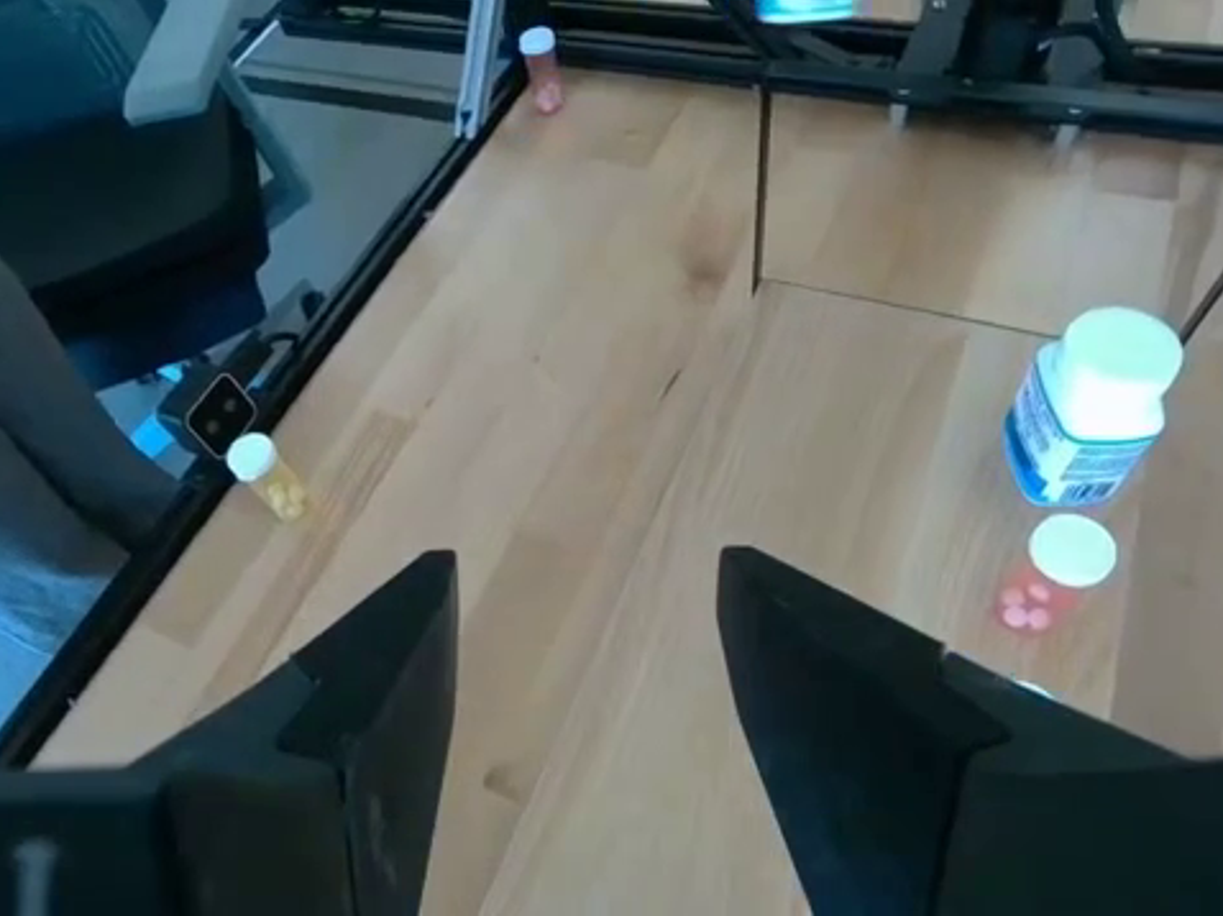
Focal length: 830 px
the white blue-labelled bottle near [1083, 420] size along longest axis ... 0.09m
